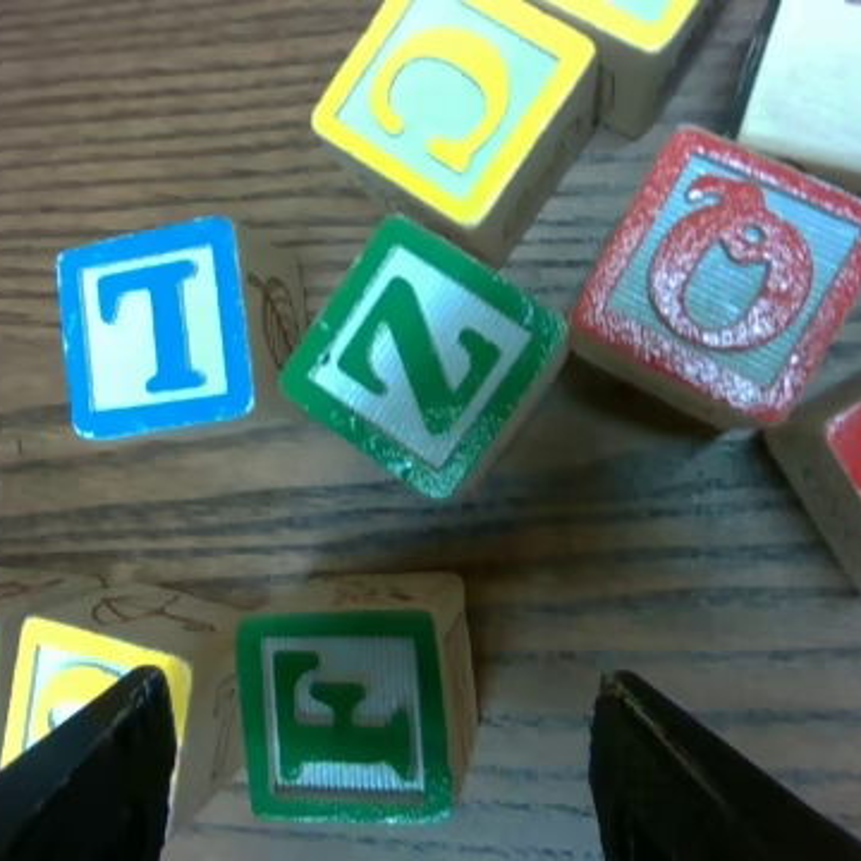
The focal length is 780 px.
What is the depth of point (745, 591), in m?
0.12
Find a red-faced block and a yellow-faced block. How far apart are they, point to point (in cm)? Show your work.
Red-faced block: pixel (745, 252), depth ≈ 9.6 cm
Yellow-faced block: pixel (458, 111), depth ≈ 10.5 cm
Gap in the image plane ≈ 4.1 cm
Depth gap = 10.5 - 9.6 = 0.9 cm
Distance = √(gap in the image plane² + depth gap²) = √(4.1² + 0.9²) = 4.2 cm
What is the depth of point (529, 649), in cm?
13.1
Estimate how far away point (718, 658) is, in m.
0.12
